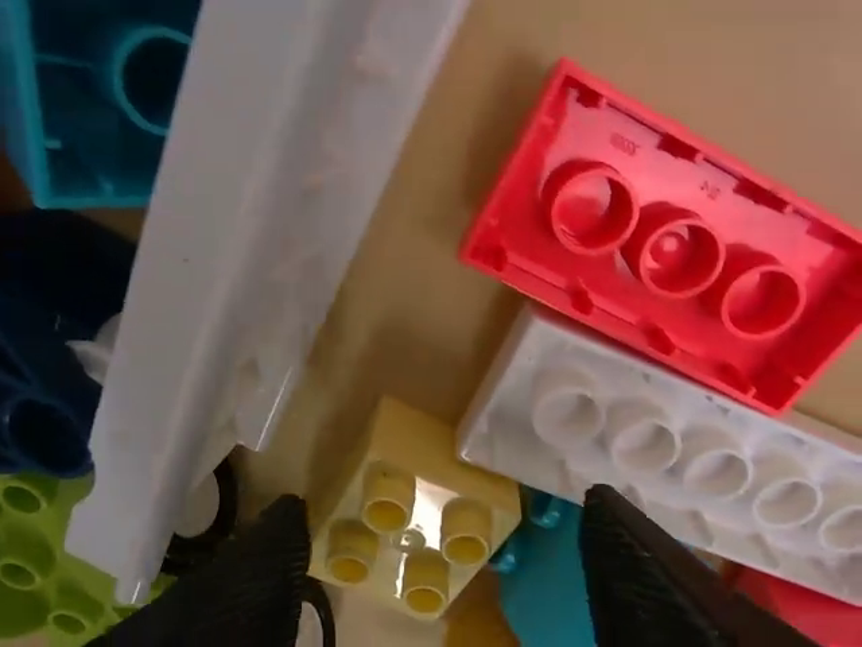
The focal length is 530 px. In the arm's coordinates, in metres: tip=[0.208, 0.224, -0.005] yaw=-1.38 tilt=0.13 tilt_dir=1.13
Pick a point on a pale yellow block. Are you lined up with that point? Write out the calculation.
Pale yellow block: pixel (392, 453)
Going straight down, the gripper lands at: (447, 503)
Offset right in the image ≈ -0.010 m
Offset up in the image ≈ 0.010 m
Image right, in the arm's axes = (cos(yaw), sin(yaw)) = (cos(-1.38), sin(-1.38)) = (0.190, -0.982)
Image up, in the arm's axes = (-sin(yaw), cos(yaw)) = (0.982, 0.190)
Move = offset right × image right + offset up × image up = -0.010 × (0.190, -0.982) + 0.010 × (0.982, 0.190) = (0.008, 0.012) m
Target = tip + move = (0.208, 0.224) + (0.008, 0.012) = (0.216, 0.236) m
Distance to move = √(0.008² + 0.012²) = 0.014 m
Lined up (within 0.02 m)? 0.014 < 0.02, so yes
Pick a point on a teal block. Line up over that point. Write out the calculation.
Teal block: pixel (550, 593)
Going straight down, the gripper lands at: (447, 503)
Offset right in the image ≈ 0.021 m
Offset up in the image ≈ -0.021 m
Image right, in the arm's axes = (cos(yaw), sin(yaw)) = (cos(-1.38), sin(-1.38)) = (0.190, -0.982)
Image up, in the arm's axes = (-sin(yaw), cos(yaw)) = (0.982, 0.190)
Move = offset right × image right + offset up × image up = 0.021 × (0.190, -0.982) + (-0.021) × (0.982, 0.190) = (-0.017, -0.025) m
Target = tip + move = (0.208, 0.224) + (-0.017, -0.025) = (0.191, 0.199) m
Distance to move = √((-0.017)² + (-0.025)²) = 0.030 m
Lined up before moving (within 0.02 m)? 0.030 ≥ 0.02, so no
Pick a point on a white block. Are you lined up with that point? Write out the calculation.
White block: pixel (633, 429)
Going straight down, the gripper lands at: (447, 503)
Offset right in the image ≈ 0.033 m
Offset up in the image ≈ 0.015 m
Image right, in the arm's axes = (cos(yaw), sin(yaw)) = (cos(-1.38), sin(-1.38)) = (0.190, -0.982)
Image up, in the arm's axes = (-sin(yaw), cos(yaw)) = (0.982, 0.190)
Move = offset right × image right + offset up × image up = 0.033 × (0.190, -0.982) + 0.015 × (0.982, 0.190) = (0.021, -0.030) m
Target = tip + move = (0.208, 0.224) + (0.021, -0.030) = (0.229, 0.194) m
Distance to move = √(0.021² + (-0.030)²) = 0.037 m
Lined up (within 0.02 m)? 0.037 ≥ 0.02, so no
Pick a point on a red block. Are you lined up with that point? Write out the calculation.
Red block: pixel (652, 250)
Going straight down, the gripper lands at: (447, 503)
Offset right in the image ≈ 0.034 m
Offset up in the image ≈ 0.047 m
Image right, in the arm's axes = (cos(yaw), sin(yaw)) = (cos(-1.38), sin(-1.38)) = (0.190, -0.982)
Image up, in the arm's axes = (-sin(yaw), cos(yaw)) = (0.982, 0.190)
Move = offset right × image right + offset up × image up = 0.034 × (0.190, -0.982) + 0.047 × (0.982, 0.190) = (0.053, -0.024) m
Target = tip + move = (0.208, 0.224) + (0.053, -0.024) = (0.261, 0.200) m
Distance to move = √(0.053² + (-0.024)²) = 0.058 m
Lined up (within 0.02 m)? 0.058 ≥ 0.02, so no
